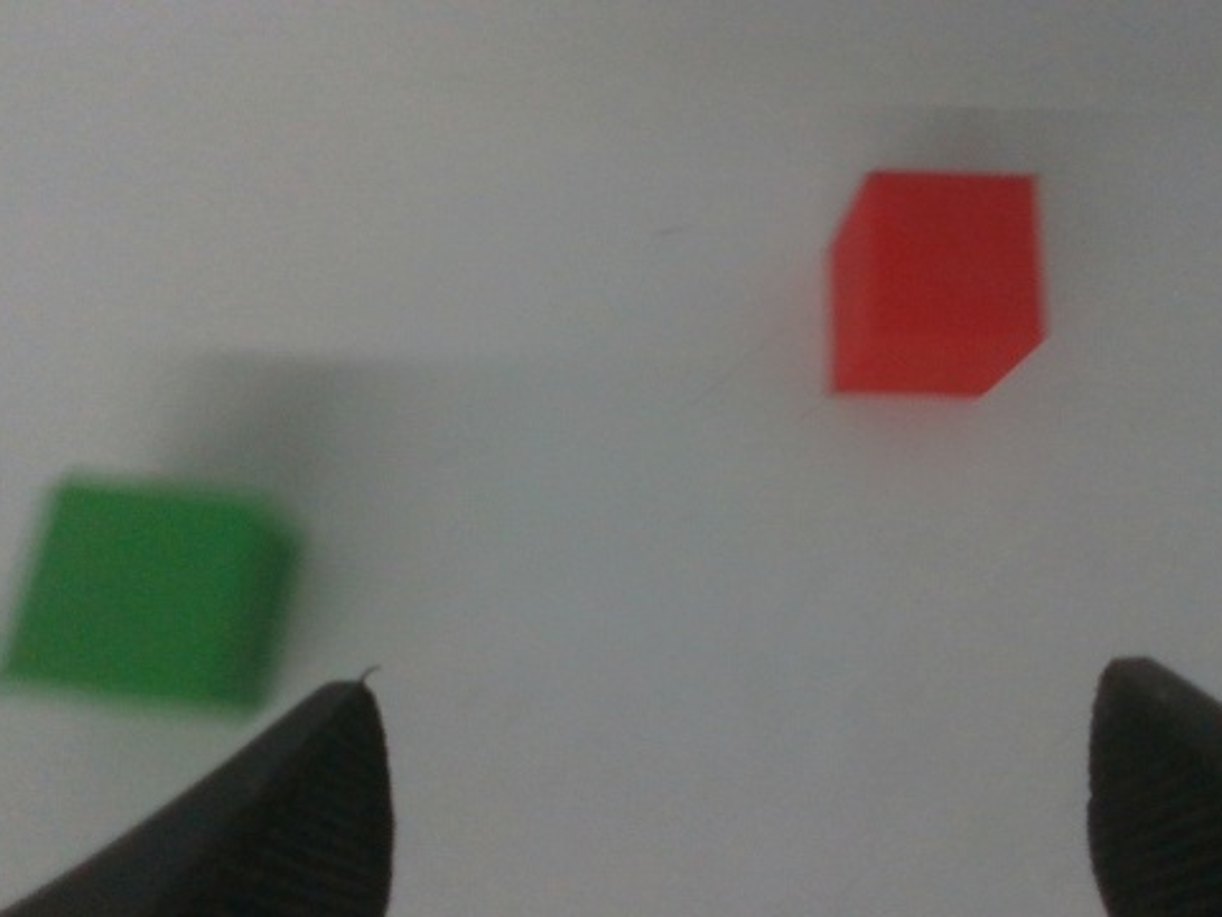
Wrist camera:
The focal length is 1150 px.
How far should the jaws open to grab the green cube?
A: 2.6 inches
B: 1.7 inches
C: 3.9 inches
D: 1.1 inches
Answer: A
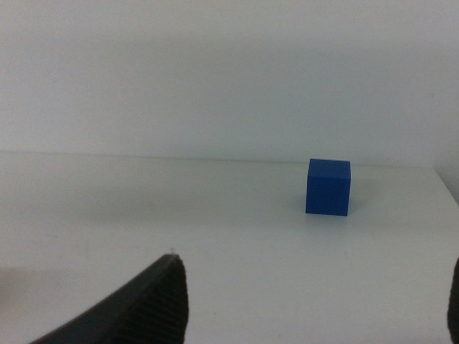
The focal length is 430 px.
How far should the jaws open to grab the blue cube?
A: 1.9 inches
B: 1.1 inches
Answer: A
